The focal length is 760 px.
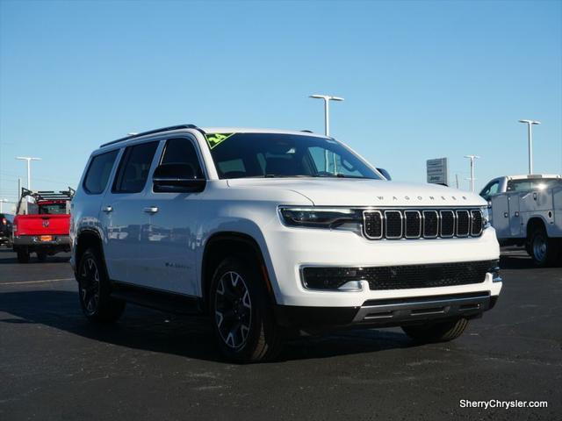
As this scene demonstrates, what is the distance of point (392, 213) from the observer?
5.46 m

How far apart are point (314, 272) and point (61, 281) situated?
414 inches

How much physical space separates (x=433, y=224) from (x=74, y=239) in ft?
16.0

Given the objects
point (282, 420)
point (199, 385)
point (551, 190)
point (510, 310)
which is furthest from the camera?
point (551, 190)

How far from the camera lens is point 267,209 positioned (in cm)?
550

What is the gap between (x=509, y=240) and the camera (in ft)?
58.8

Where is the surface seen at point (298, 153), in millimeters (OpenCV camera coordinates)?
(159, -524, 7039)

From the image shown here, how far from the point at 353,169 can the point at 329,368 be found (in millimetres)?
2196

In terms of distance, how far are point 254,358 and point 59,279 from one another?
1044cm

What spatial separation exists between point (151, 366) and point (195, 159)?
6.26 ft

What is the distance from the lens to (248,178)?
6.36 m

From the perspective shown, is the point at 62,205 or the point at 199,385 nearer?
the point at 199,385

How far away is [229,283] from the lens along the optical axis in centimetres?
594

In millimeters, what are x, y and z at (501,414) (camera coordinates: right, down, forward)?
(1266, 1170, 4359)

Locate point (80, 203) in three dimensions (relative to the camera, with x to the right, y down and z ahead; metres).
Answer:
(-2.35, -0.08, 8.90)

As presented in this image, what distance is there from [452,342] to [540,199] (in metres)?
10.7

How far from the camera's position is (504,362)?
19.0 feet

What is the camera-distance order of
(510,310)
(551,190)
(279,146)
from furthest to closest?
(551,190) → (510,310) → (279,146)

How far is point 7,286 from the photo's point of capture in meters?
13.6

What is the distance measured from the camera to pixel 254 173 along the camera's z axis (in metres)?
6.51

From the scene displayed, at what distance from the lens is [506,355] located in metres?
6.07

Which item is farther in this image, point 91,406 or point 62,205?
point 62,205

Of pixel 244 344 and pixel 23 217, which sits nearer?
pixel 244 344
